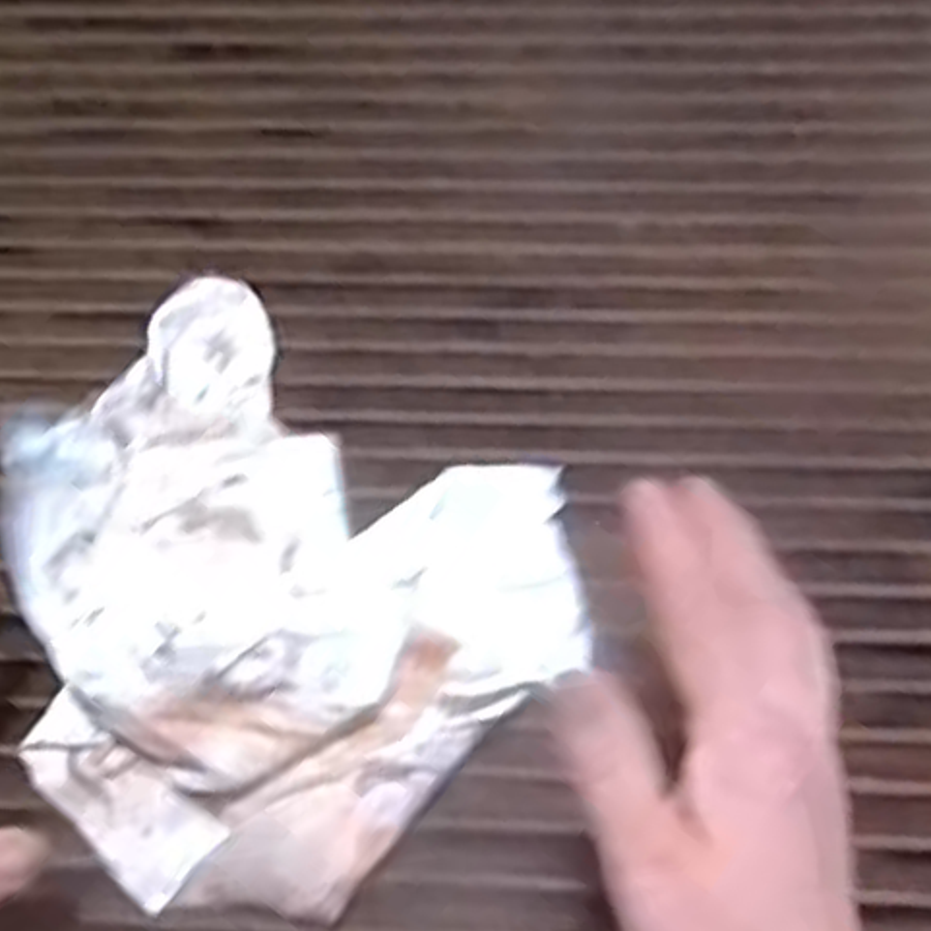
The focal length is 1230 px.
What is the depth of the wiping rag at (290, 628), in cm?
46.4
